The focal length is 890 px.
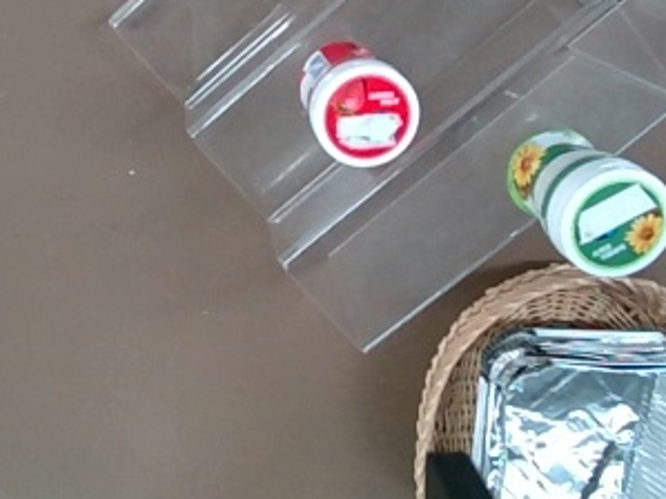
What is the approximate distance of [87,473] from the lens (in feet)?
2.261

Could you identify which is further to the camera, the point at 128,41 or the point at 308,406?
the point at 308,406

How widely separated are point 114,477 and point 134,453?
0.027 meters

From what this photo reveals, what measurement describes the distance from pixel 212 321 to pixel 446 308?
174mm

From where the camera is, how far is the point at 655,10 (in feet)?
1.762

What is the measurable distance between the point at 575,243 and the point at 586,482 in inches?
13.58

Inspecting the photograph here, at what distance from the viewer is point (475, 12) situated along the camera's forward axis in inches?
23.29

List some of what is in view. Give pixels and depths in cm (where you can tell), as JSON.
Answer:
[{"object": "tan wicker basket", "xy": [455, 388], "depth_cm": 68.6}, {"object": "clear stepped display stand", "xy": [444, 54]}, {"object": "green-labelled cup", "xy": [593, 203], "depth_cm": 39.2}, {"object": "red-lidded cup", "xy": [359, 105], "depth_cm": 39.8}]

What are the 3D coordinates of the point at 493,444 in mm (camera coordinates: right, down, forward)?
(112, 137, 668)

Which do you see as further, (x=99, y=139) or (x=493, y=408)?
(x=493, y=408)

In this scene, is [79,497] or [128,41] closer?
[128,41]

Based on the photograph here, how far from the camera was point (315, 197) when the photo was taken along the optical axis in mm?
591

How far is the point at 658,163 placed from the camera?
2.126ft

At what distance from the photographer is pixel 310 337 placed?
67.0 centimetres

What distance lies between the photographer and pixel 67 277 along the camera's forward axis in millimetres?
623

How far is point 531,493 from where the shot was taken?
0.702 metres

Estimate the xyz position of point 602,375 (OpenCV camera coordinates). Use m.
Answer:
(0.186, 0.086, 0.657)

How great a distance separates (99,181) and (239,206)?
99 mm
